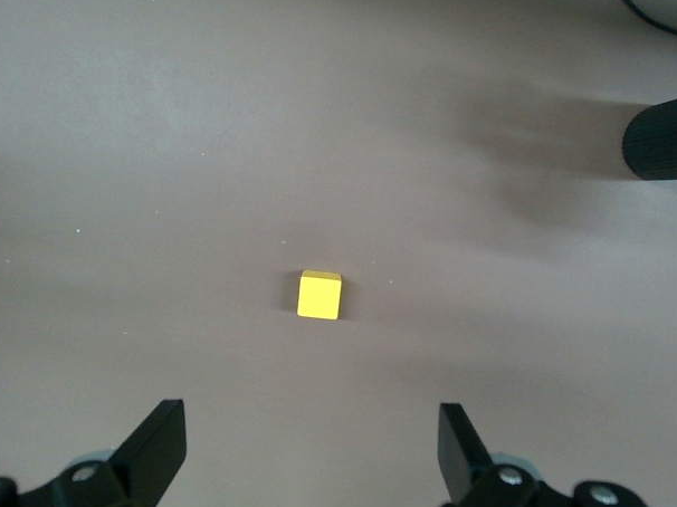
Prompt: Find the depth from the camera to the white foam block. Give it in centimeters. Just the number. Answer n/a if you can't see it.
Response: n/a

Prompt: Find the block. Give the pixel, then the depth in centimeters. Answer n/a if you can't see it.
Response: <320, 296>, 52.8 centimeters

